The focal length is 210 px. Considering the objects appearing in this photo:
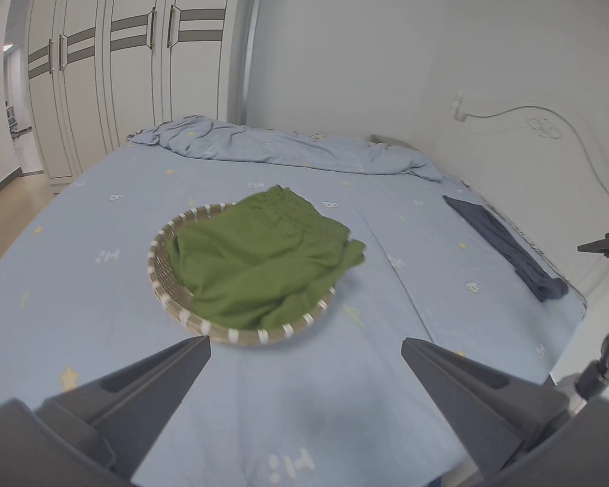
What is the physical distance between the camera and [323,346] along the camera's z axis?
0.955 feet

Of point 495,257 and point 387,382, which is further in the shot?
point 495,257

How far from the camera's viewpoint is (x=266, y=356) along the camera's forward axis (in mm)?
265

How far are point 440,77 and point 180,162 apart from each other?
6.672 feet

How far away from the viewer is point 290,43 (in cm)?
118.6

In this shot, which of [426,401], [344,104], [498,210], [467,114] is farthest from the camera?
[344,104]

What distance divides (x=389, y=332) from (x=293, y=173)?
1.982ft

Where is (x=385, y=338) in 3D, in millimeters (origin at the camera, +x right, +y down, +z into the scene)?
(131, 156, 314)

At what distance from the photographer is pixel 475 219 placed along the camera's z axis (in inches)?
29.38

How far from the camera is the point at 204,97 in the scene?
0.974 metres

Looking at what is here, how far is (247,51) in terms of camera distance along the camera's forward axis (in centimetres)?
116.4

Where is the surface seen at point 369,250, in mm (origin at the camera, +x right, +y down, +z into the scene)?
(152, 17, 476)

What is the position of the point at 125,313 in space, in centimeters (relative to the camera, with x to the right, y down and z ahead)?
(-27.6, 10.9, 25.4)

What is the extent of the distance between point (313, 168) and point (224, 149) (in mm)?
356

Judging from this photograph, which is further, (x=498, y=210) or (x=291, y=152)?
(x=498, y=210)

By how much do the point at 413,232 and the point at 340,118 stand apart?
1518 mm

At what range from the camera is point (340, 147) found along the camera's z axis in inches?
36.38

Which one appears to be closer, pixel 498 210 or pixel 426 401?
pixel 426 401

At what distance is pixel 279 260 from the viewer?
274mm

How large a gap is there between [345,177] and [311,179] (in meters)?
0.162

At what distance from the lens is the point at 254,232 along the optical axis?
316 millimetres

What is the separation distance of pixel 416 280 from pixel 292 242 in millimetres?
304

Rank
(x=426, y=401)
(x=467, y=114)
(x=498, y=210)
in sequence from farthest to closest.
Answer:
(x=467, y=114)
(x=498, y=210)
(x=426, y=401)
